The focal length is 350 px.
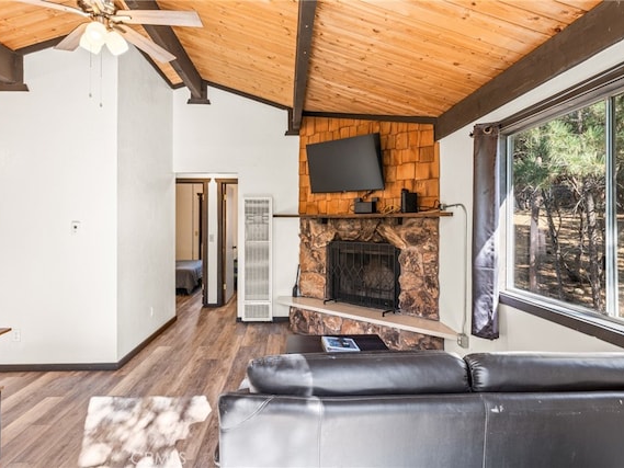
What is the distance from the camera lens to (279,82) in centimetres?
425

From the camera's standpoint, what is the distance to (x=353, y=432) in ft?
3.97

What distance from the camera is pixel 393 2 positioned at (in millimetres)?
2175

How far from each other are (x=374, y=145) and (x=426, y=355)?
3.18 meters

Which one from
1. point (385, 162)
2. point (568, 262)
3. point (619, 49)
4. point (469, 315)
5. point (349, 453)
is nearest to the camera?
point (349, 453)

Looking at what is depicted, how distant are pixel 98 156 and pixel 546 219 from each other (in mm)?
3985

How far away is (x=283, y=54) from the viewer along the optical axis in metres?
3.40

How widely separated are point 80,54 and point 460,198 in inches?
159

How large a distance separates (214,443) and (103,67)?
141 inches

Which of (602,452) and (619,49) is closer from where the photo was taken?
(602,452)

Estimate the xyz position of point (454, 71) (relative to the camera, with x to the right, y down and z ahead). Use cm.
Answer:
(113, -129, 282)

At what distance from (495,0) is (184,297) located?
6414mm

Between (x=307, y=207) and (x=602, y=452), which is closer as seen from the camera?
(x=602, y=452)

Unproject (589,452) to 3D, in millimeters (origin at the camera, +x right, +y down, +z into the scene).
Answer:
(975, 767, 1254)

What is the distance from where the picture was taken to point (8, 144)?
3.41 metres

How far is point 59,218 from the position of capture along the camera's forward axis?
3.43 meters

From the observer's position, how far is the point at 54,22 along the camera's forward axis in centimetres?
322

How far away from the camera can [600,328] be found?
192 cm

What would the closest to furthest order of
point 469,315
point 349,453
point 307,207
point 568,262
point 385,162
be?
point 349,453 < point 568,262 < point 469,315 < point 385,162 < point 307,207

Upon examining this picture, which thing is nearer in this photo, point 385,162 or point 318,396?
point 318,396

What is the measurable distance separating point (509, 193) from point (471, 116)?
2.52ft

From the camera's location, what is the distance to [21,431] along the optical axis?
242cm

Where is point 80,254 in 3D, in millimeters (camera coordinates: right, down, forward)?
(-2298, 207, 3450)
